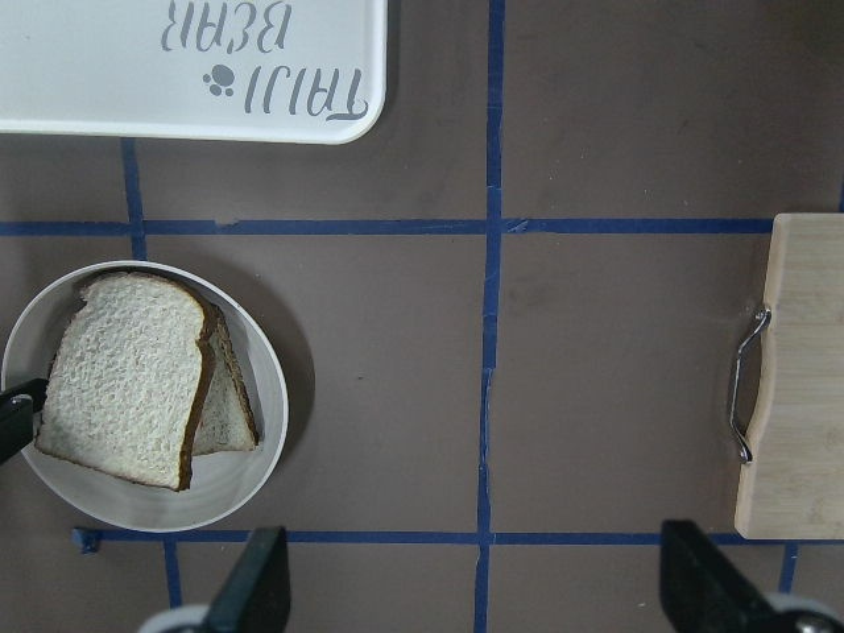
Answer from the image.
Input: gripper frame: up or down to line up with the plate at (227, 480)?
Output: down
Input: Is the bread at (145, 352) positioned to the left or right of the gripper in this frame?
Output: left
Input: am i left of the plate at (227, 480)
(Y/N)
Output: N
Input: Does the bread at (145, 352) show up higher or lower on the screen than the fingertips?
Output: higher
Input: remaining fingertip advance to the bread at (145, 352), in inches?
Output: approx. 9.6 inches
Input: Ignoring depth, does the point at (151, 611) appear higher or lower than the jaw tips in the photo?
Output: lower
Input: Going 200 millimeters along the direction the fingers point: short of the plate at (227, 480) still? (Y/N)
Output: Y
